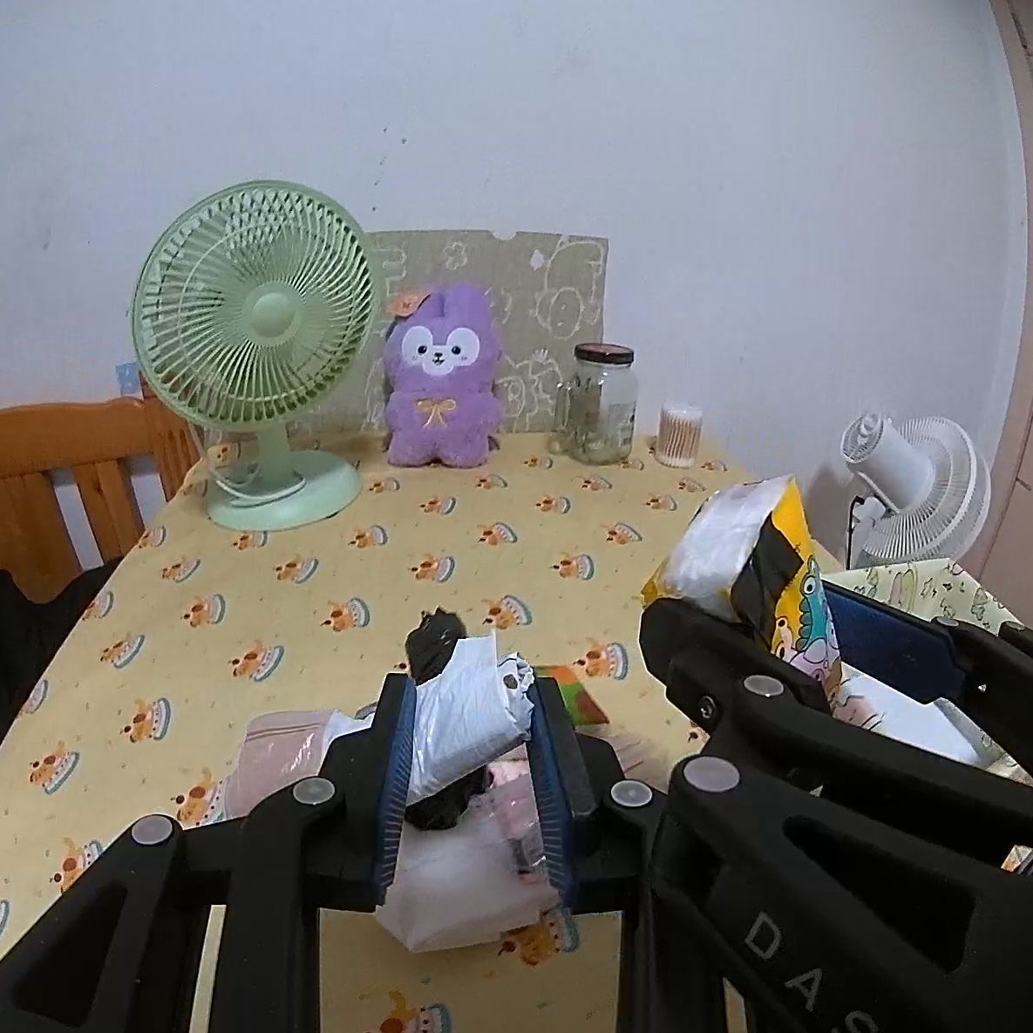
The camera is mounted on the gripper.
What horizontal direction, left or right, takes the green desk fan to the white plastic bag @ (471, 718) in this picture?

right

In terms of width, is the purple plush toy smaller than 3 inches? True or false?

false

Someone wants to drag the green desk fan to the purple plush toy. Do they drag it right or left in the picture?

right

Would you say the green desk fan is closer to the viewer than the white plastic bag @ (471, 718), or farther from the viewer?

farther

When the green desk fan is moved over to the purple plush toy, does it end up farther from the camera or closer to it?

farther

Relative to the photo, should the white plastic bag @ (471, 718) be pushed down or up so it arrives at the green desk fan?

up

